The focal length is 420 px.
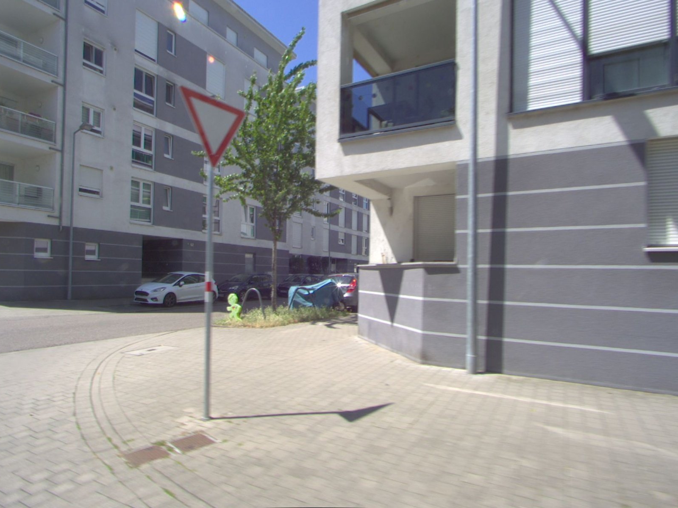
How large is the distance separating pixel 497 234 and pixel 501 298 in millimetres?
880

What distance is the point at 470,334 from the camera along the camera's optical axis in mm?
6110

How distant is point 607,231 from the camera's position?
5570mm

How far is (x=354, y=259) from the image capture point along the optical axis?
163ft

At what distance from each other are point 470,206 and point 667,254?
237 centimetres

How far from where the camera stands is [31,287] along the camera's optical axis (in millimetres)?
16404

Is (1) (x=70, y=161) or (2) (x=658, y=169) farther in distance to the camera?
(1) (x=70, y=161)

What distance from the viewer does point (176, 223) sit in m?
23.1

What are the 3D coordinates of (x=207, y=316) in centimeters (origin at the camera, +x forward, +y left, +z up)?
(1385, 448, -205)

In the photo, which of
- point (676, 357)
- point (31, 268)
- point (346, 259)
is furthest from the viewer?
point (346, 259)

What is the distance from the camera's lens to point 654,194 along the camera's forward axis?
5.53 metres

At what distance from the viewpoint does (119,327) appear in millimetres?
10449

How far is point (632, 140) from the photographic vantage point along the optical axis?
217 inches

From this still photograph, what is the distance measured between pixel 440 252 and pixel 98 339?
7.71 metres

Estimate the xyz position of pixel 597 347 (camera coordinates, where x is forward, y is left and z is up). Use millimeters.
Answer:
(5531, -3302, -1162)

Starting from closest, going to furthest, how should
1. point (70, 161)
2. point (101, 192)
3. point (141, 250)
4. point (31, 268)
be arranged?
point (31, 268) → point (70, 161) → point (101, 192) → point (141, 250)

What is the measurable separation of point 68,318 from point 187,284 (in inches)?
257

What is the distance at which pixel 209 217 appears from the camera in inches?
1008

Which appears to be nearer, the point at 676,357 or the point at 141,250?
the point at 676,357

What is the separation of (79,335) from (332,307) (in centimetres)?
810

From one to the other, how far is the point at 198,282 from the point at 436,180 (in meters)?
13.5

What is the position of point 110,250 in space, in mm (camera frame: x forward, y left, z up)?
(19540, 11073, 173)

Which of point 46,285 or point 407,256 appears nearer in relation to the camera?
point 407,256
